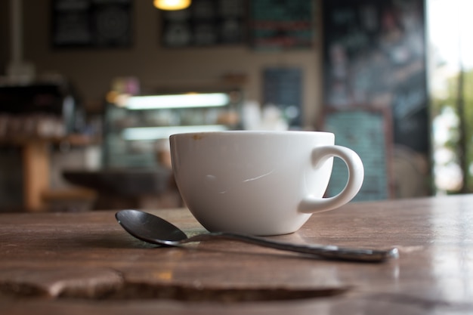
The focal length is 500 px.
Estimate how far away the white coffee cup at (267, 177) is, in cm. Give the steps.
Edges: (175, 179), (363, 179)
Real size across the line of sight ≈ 17.8 cm
Size in the image = 363 − 175 = 188 px
Depth = focal length × real size ÷ size in the image = 500 × 17.8 ÷ 188 = 47.3 cm
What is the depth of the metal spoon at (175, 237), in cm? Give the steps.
Edges: (114, 217), (391, 258)
Real size across the line of sight ≈ 23.4 cm
Size in the image = √((391 − 114)² + (258 − 217)²) = 280 px
Depth = focal length × real size ÷ size in the image = 500 × 23.4 ÷ 280 = 41.8 cm
